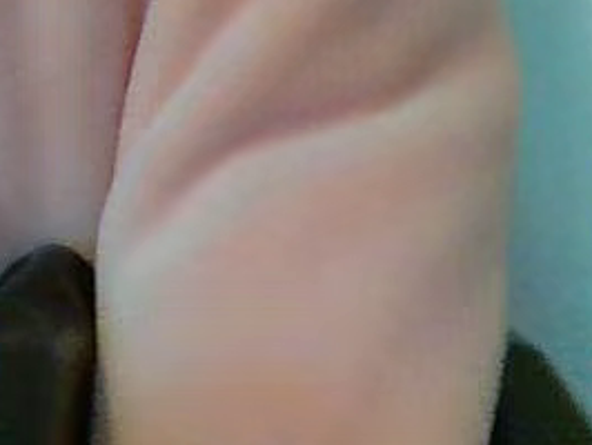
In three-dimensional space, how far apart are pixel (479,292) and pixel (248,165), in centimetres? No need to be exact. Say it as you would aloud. Two centimetres.
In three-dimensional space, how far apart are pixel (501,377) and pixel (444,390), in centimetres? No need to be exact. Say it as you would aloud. One centimetre.
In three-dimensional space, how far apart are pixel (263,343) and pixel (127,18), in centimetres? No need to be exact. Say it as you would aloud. Three centimetres.
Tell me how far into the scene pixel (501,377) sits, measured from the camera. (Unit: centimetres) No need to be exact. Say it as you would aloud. Eight centimetres.
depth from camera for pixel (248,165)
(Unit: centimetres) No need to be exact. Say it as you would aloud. Eight centimetres.
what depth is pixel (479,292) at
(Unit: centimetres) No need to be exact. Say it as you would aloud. Eight centimetres.
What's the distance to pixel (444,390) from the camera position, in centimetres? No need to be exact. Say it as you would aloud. Seven centimetres.
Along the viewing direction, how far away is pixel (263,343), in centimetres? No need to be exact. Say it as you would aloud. Eight centimetres.
